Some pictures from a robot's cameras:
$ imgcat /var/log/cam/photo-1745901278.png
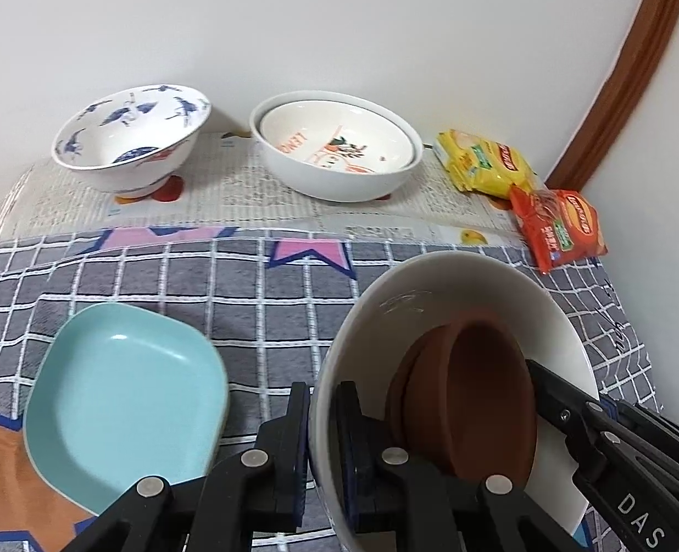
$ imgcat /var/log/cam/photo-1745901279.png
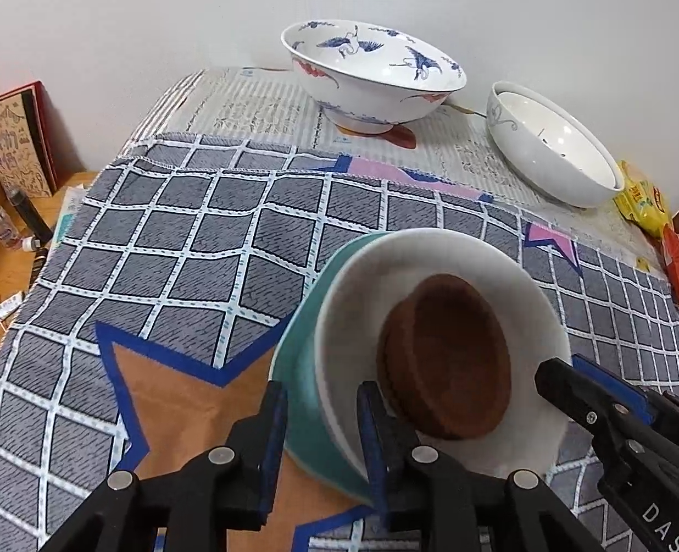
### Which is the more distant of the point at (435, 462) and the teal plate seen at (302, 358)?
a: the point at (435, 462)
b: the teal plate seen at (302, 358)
b: the teal plate seen at (302, 358)

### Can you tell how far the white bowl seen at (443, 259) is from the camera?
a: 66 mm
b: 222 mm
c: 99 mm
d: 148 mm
d: 148 mm

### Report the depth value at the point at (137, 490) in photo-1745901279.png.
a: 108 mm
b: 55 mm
b: 55 mm

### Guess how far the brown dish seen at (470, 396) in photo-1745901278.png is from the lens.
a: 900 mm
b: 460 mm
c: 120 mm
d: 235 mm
c: 120 mm

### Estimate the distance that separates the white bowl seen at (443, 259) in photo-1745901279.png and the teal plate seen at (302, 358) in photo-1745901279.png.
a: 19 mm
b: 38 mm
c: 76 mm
c: 76 mm

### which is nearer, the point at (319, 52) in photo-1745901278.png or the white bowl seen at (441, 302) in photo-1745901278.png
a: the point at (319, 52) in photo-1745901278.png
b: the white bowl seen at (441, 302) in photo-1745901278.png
b: the white bowl seen at (441, 302) in photo-1745901278.png

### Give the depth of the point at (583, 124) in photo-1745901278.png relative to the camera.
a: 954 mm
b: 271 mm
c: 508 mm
c: 508 mm

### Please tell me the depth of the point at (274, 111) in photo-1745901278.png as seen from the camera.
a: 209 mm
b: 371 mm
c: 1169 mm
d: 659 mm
b: 371 mm

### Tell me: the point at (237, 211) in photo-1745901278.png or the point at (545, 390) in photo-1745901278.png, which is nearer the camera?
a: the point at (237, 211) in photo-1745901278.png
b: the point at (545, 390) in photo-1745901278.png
b: the point at (545, 390) in photo-1745901278.png

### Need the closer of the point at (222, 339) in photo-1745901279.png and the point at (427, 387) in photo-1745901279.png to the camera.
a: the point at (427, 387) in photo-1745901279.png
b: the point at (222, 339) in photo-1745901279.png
a: the point at (427, 387) in photo-1745901279.png

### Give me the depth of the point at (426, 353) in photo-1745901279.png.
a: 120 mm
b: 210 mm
a: 120 mm

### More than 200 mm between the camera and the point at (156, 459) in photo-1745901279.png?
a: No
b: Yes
a: No

